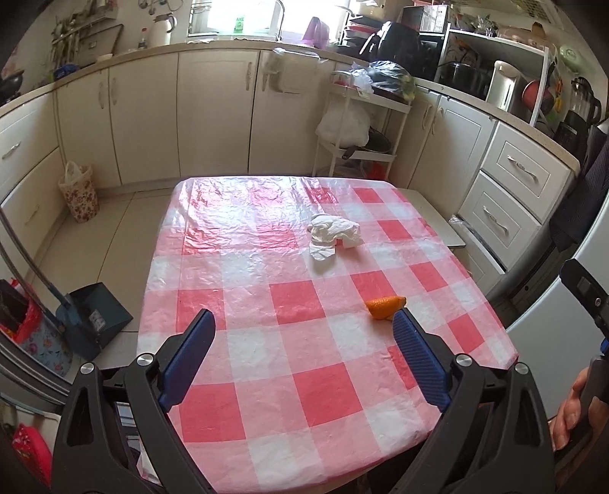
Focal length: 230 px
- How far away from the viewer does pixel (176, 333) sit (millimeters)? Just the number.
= 203
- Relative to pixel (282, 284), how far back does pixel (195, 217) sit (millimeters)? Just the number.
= 58
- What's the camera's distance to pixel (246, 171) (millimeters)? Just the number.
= 1176
